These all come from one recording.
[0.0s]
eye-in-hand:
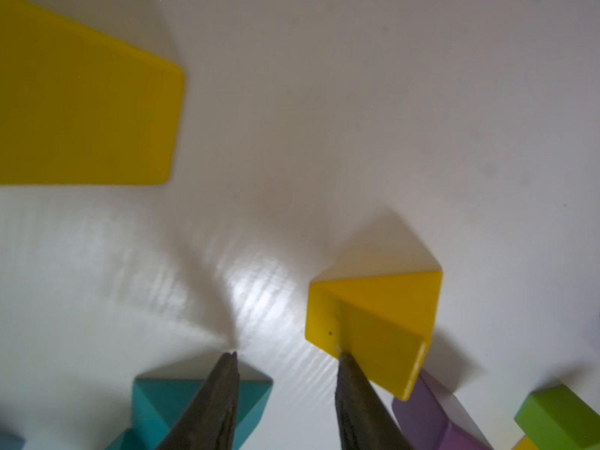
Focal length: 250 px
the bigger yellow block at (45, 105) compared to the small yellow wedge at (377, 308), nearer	bigger yellow block
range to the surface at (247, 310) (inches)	3.7
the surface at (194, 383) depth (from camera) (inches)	4.0
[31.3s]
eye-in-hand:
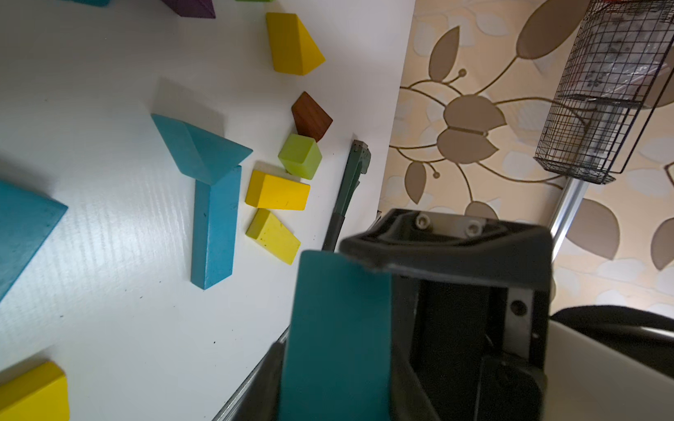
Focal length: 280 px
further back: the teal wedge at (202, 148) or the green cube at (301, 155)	green cube
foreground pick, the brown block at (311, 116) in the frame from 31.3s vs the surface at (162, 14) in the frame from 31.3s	surface at (162, 14) in the frame from 31.3s
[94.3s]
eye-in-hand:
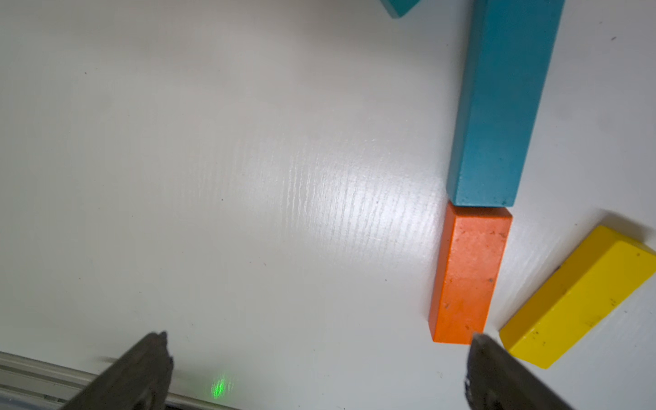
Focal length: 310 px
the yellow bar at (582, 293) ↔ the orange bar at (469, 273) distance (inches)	2.5
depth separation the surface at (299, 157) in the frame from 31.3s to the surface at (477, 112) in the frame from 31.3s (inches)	14.5
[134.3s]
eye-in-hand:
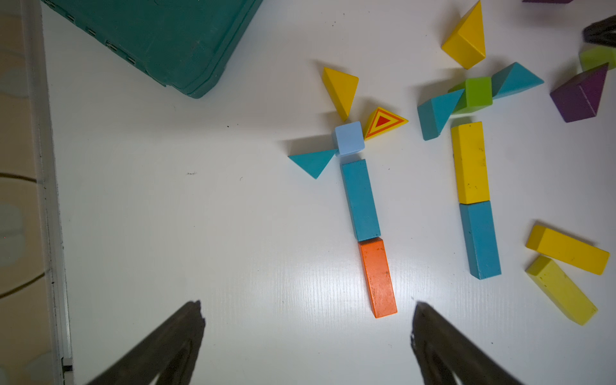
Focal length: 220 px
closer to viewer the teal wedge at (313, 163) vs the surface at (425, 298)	teal wedge at (313, 163)
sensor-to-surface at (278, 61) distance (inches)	10.4
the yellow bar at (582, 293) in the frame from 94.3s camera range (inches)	7.0
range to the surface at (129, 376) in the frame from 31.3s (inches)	7.4
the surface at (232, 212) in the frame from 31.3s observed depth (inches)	8.4
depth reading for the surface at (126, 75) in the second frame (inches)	5.4
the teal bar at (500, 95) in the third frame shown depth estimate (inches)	5.2
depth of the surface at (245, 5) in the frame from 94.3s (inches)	5.3
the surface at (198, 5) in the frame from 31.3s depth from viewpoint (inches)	5.3
